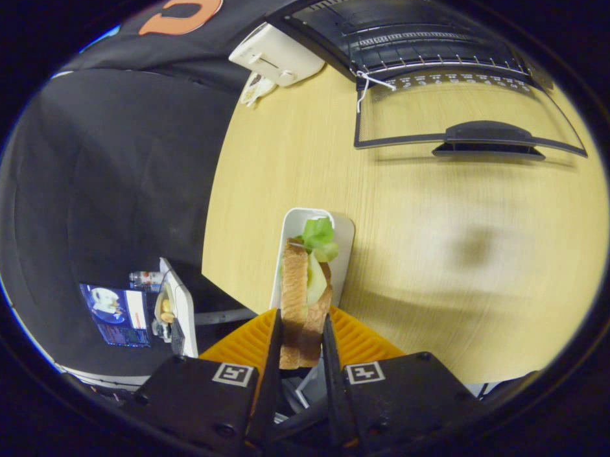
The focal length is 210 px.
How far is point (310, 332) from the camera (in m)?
0.12
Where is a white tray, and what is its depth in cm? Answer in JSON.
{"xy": [301, 214], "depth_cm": 23.8}
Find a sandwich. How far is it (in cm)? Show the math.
Location: (301, 305)
Edge pixels: (280, 289), (331, 297)
Apparent span = √((331 - 280)² + (297 - 289)²) = 52 px
Real span ≈ 3.3 cm
Distance from the camera = focal length · real span / apparent span = 210 · 3.3 / 52 = 13.3 cm
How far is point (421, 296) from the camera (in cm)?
16.9
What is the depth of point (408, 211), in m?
0.19
